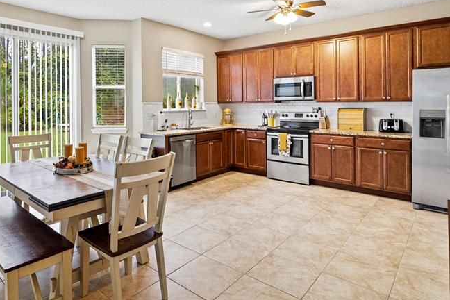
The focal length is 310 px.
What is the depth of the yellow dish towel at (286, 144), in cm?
520.7
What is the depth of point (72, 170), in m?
2.684
